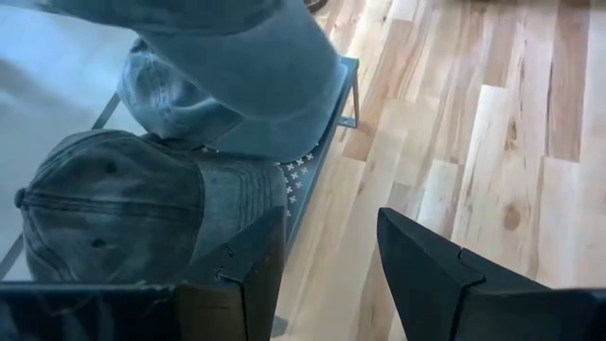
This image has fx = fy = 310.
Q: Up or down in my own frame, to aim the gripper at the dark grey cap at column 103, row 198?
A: down
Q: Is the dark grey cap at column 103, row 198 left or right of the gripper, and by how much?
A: left 6.9 inches
